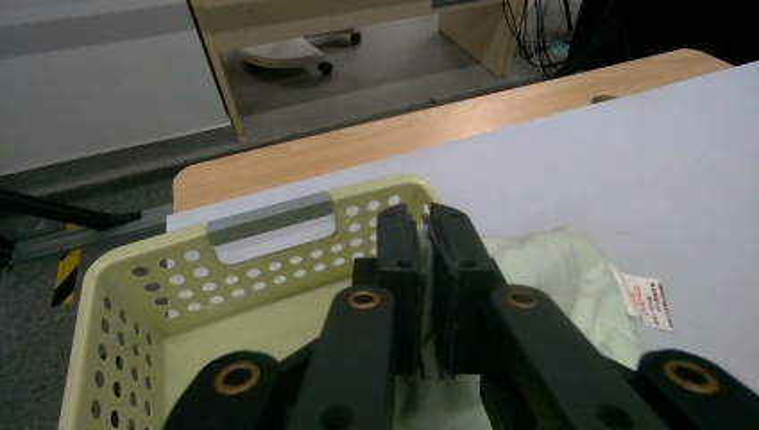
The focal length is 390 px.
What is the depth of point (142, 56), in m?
1.13
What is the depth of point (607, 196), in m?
0.37
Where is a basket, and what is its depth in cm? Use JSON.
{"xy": [178, 309], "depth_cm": 26.3}
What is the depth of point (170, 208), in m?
1.22
